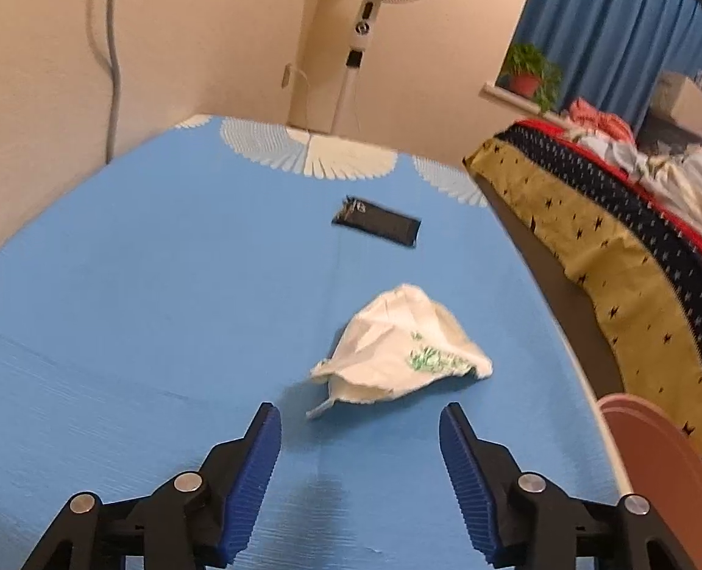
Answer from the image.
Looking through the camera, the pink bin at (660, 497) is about 11.0 inches away.
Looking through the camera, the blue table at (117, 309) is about 7.8 inches away.
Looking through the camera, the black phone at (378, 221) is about 14.5 inches away.
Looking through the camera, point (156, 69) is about 14.3 inches away.
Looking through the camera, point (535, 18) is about 62.2 inches away.
